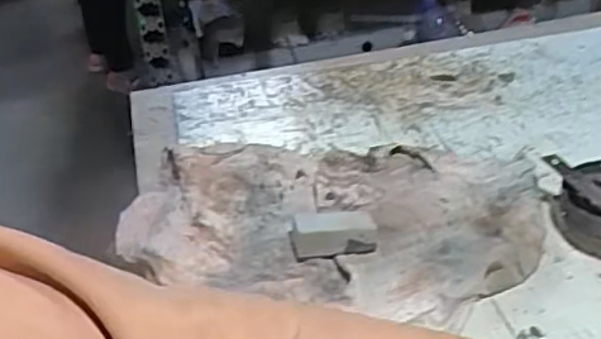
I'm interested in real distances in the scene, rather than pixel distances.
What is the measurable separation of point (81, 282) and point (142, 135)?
671 millimetres

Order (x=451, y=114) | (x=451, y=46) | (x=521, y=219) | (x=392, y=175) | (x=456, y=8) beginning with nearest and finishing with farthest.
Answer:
1. (x=521, y=219)
2. (x=392, y=175)
3. (x=451, y=114)
4. (x=451, y=46)
5. (x=456, y=8)

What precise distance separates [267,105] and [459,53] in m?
0.28

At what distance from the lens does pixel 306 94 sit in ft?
2.93

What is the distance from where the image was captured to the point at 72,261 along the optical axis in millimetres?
212

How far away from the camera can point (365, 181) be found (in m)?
0.69

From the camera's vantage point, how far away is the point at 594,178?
65.9 cm

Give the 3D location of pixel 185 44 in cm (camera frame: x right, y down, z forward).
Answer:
(-32.4, -35.0, 196.8)

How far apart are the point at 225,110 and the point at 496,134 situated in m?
0.33

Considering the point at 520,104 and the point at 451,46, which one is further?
the point at 451,46

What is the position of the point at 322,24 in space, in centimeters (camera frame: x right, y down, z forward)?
(6.3, -42.3, 204.6)

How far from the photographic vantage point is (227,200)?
70.2 centimetres

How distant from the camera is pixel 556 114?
32.08 inches

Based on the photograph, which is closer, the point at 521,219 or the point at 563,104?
the point at 521,219

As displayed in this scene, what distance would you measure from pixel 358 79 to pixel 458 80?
126 millimetres

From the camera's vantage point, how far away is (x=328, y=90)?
0.90 metres

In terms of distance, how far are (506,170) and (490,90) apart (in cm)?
20.0

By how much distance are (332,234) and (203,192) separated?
5.82 inches

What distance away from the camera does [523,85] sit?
0.87m

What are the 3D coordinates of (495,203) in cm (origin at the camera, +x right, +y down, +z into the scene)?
(17.7, 3.0, 65.3)

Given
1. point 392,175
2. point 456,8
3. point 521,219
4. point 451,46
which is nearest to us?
point 521,219

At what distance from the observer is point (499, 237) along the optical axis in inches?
23.91

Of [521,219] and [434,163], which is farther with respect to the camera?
[434,163]
